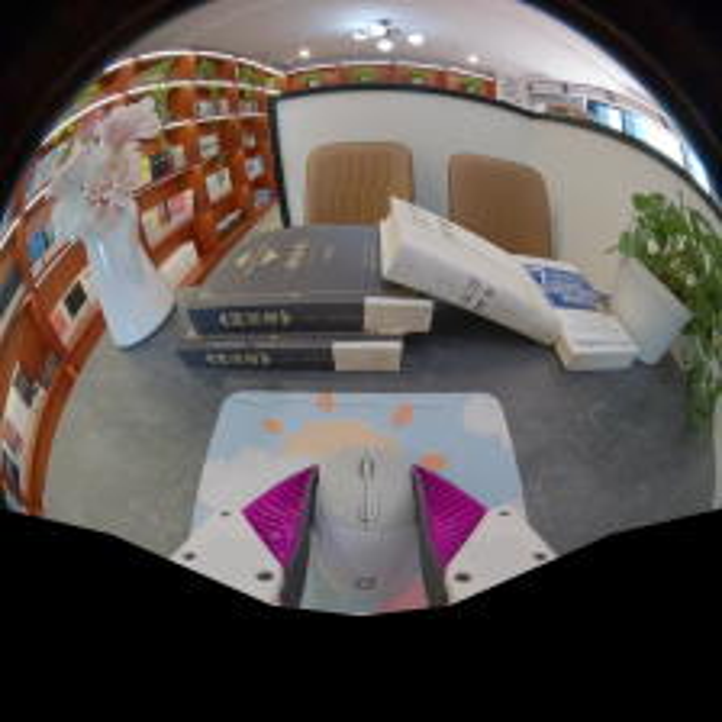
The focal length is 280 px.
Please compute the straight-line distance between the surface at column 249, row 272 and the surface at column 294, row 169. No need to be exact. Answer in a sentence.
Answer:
They're about 103 centimetres apart.
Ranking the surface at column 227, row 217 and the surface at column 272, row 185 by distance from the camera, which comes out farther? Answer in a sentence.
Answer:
The surface at column 272, row 185, it's more distant.
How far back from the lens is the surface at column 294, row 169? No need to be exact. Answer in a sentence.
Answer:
It's roughly 98 centimetres from the lens.
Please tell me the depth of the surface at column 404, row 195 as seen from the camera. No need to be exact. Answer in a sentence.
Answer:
That's 92 centimetres.
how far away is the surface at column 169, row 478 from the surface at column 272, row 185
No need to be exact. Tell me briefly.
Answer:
About 406 centimetres apart.
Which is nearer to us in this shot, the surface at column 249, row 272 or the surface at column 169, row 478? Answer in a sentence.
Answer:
The surface at column 169, row 478 is nearer.
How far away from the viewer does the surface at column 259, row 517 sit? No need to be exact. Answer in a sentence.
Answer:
I'd estimate 9 centimetres.
